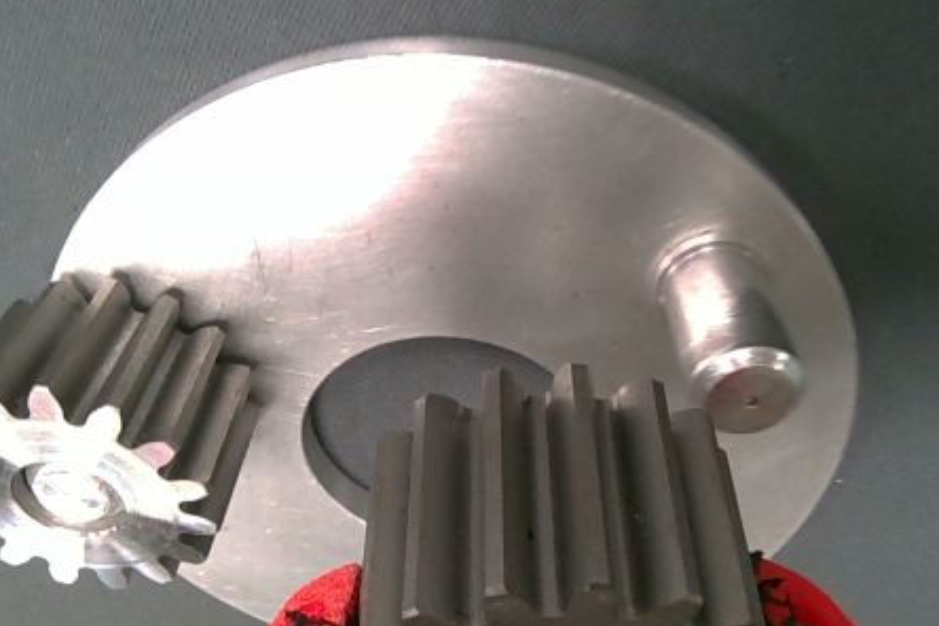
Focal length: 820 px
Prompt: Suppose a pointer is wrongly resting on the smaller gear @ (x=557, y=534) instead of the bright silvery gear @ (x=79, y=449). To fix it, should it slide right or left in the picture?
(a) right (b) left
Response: b

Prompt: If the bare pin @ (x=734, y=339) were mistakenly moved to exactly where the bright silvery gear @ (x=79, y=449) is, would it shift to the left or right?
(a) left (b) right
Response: a

